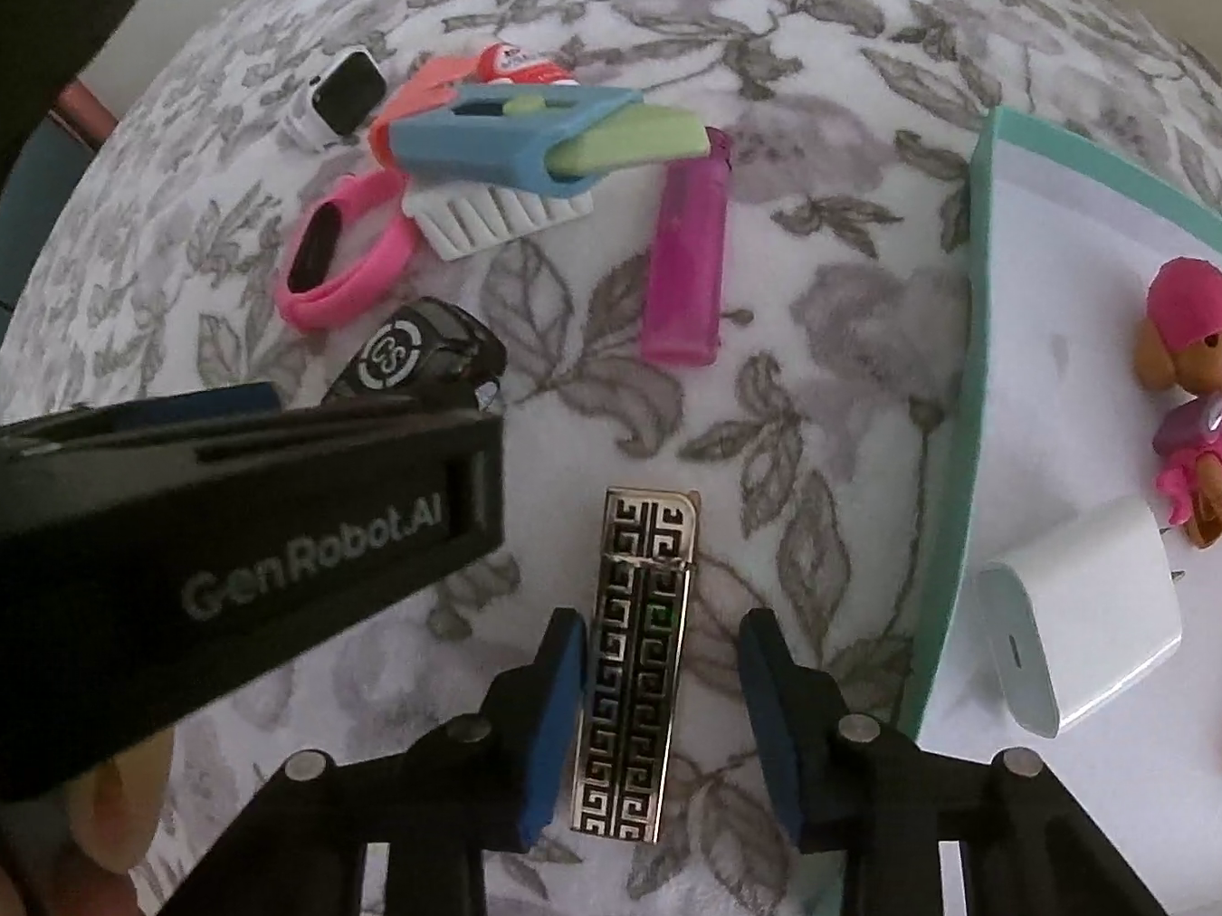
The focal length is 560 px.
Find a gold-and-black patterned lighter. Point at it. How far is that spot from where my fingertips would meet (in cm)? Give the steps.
Where the fingertips would meet: pixel (662, 632), depth ≈ 12.9 cm
Gold-and-black patterned lighter: pixel (639, 656), depth ≈ 11.4 cm
Forward = object depth − fingertip depth = 11.4 − 12.9 = -1.5 cm
Right of the fingertips ≈ -0.5 cm
Down from the fingertips ≈ 0.1 cm
Distance = √(forward² + right² + down²) = √((-1.5)² + (-0.5)² + 0.1²) = 1.6 cm
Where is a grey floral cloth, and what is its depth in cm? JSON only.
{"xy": [829, 68], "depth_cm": 15.8}
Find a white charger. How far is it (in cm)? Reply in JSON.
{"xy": [1083, 620], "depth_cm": 8.5}
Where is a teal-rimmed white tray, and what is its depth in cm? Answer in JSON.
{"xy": [956, 548], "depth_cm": 9.9}
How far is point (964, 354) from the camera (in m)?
0.131
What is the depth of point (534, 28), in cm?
18.5
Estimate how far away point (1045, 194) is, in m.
0.131
